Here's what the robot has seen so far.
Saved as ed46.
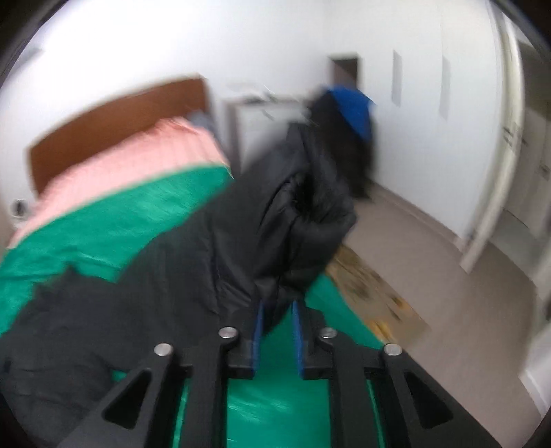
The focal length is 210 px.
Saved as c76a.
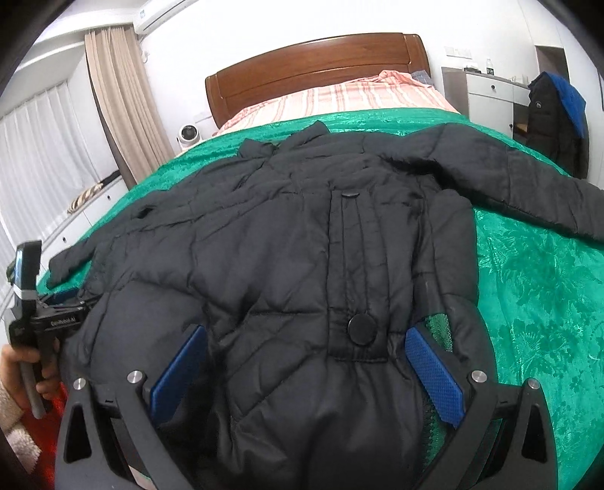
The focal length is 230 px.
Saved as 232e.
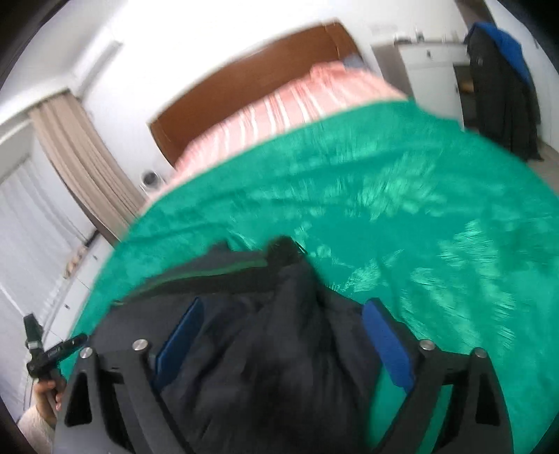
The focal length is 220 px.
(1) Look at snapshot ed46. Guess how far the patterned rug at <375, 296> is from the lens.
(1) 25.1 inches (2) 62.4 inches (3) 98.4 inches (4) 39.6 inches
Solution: 4
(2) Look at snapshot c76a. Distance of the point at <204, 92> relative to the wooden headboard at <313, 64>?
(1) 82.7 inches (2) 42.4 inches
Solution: 2
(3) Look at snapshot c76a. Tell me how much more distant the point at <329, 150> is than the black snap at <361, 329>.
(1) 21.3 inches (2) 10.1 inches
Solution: 2
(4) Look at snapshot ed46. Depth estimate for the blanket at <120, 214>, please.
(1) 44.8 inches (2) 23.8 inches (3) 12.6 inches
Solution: 2
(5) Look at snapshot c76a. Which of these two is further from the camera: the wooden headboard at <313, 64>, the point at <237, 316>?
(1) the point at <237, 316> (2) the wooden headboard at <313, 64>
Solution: 2
